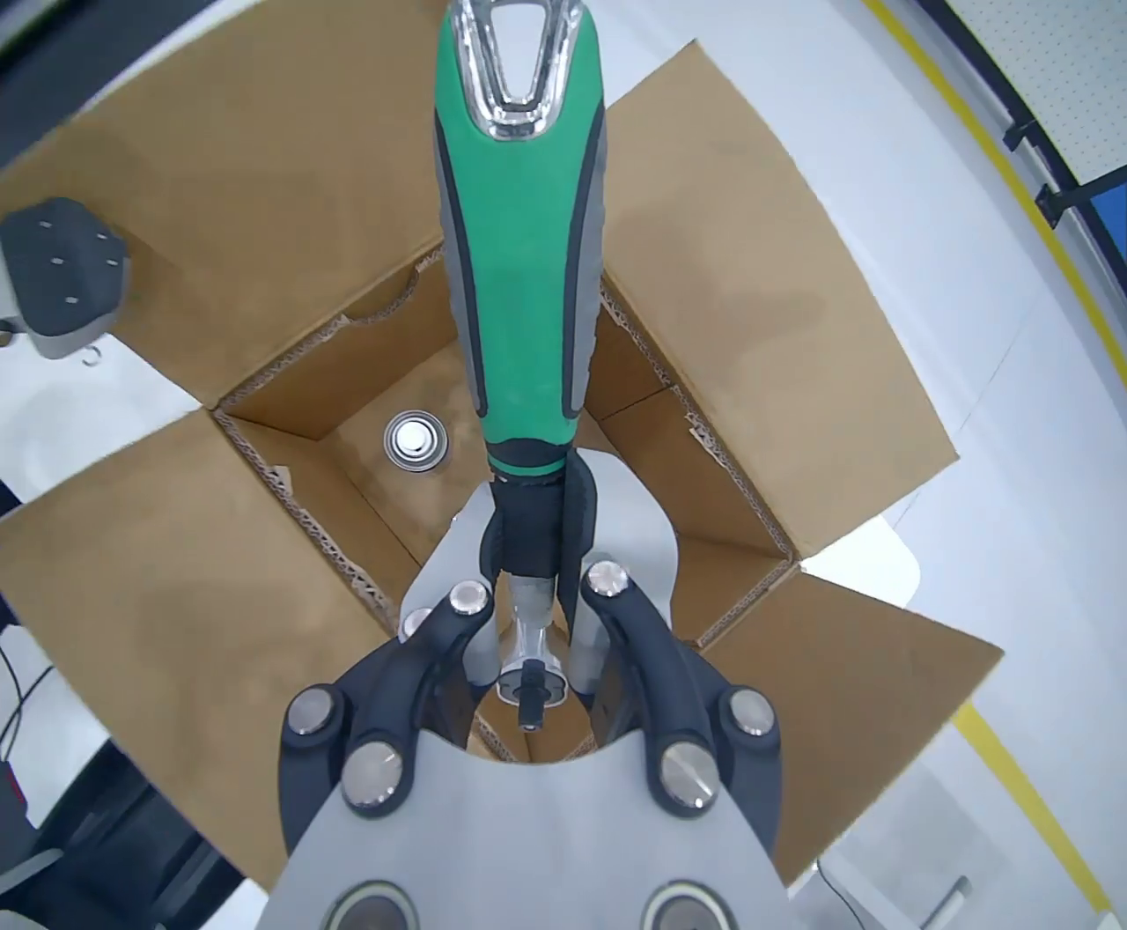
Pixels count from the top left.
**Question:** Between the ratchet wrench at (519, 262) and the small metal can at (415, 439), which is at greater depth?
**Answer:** I'd go with the small metal can.

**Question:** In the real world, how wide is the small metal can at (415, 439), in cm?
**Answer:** I'd put it at 4.4 cm.

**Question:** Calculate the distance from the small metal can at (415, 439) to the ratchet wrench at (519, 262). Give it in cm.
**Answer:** That's roughly 23.8 cm.

